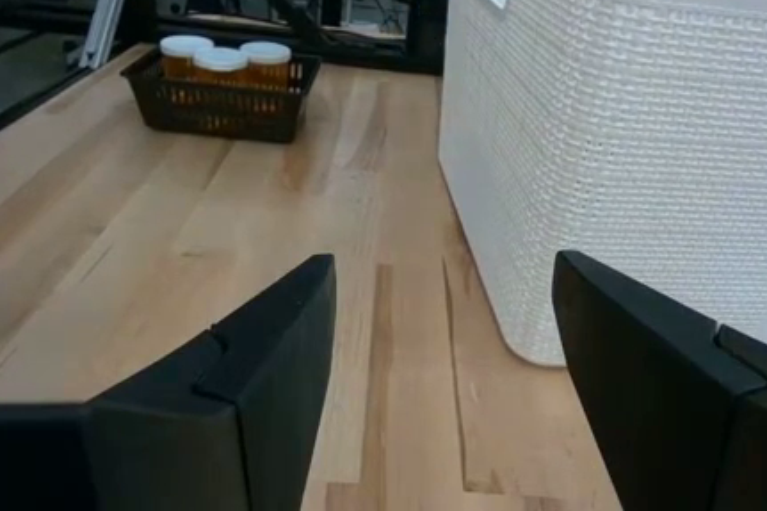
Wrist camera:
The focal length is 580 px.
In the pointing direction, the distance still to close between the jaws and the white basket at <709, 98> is 110 mm.
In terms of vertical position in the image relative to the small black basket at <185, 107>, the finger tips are further down.
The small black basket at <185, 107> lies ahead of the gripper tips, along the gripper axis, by 381 mm.
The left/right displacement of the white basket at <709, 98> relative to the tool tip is 100 mm right.
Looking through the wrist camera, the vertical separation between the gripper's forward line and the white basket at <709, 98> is 14 mm up.
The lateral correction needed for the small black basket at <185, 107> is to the left.
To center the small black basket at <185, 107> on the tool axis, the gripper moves 191 mm left and 49 mm down.
